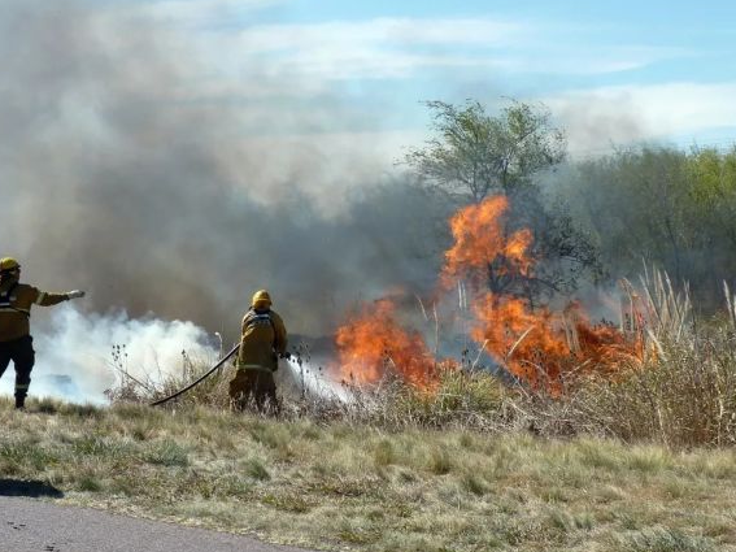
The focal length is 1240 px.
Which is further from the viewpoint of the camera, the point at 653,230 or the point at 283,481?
the point at 653,230

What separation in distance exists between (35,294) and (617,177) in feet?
72.3

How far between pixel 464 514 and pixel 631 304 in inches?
157

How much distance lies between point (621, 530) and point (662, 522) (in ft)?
0.94

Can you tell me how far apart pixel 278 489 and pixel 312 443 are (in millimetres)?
1824

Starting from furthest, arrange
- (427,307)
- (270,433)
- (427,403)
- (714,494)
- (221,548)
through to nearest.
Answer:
1. (427,307)
2. (427,403)
3. (270,433)
4. (714,494)
5. (221,548)

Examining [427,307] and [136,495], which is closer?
[136,495]

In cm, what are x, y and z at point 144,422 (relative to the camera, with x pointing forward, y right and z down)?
(1070, -193, 127)

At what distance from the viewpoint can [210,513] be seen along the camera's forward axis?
22.8ft

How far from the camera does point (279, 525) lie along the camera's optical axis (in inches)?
262

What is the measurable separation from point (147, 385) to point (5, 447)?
595 centimetres

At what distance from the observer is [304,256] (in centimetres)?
3763

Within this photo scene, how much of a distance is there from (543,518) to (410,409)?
5758 millimetres

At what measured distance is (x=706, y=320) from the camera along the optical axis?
37.9 ft

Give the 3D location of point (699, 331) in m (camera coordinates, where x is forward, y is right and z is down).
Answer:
(10.17, 2.71, 0.46)

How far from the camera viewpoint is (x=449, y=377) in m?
12.7

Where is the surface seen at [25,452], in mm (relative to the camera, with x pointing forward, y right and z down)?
(8898, -2472, 1273)

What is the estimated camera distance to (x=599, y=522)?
6.65 metres

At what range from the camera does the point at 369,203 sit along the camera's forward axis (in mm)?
37011

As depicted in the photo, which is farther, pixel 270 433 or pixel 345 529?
pixel 270 433

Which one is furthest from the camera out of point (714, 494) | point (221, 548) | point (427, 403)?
point (427, 403)

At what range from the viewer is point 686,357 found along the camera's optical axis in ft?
32.0

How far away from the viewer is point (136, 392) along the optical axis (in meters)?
15.1
